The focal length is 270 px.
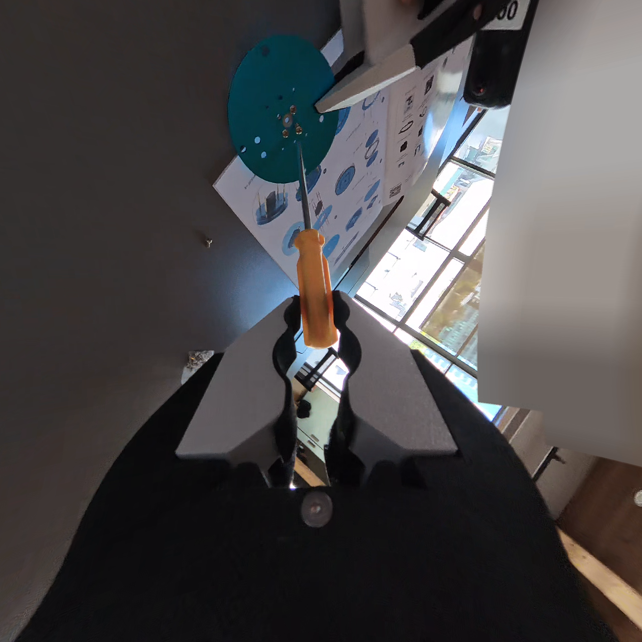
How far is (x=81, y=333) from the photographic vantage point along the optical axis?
0.551 ft

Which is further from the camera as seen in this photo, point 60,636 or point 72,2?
point 72,2

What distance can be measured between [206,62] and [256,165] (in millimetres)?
59

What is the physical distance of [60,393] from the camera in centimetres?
17.9

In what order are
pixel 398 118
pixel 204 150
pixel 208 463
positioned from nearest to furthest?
1. pixel 208 463
2. pixel 204 150
3. pixel 398 118

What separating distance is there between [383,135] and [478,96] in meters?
0.112

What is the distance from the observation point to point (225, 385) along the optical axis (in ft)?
0.268

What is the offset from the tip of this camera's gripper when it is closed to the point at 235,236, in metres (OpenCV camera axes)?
(-0.070, -0.058, 0.073)

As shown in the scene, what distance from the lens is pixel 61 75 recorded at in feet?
0.337

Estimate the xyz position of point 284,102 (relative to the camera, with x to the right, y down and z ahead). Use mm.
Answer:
(-24, -140, 173)

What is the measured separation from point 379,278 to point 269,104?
3749mm

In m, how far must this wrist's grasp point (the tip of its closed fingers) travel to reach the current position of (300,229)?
0.171

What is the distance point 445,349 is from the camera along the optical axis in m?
3.425

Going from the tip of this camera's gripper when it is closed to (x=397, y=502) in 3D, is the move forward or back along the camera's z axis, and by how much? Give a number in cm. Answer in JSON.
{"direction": "back", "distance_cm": 10.2}

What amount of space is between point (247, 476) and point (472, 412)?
5.9 centimetres

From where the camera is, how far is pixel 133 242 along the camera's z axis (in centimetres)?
16.1

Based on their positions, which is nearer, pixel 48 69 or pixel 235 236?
pixel 48 69

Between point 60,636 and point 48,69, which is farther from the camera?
point 48,69

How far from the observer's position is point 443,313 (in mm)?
3511

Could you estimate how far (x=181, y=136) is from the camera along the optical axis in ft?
0.487

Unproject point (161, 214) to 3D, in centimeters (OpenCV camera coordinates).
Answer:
(-9.8, -6.5, 16.4)

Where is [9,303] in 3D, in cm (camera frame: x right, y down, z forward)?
(-15.0, -0.8, 13.0)

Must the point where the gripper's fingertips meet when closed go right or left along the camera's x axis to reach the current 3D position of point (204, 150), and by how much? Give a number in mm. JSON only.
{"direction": "left", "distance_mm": 69}

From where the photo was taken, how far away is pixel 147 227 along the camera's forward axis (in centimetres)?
16.2

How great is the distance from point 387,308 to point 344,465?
3.585m

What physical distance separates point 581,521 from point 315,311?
3.666 m

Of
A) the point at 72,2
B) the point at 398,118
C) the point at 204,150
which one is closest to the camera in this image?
the point at 72,2
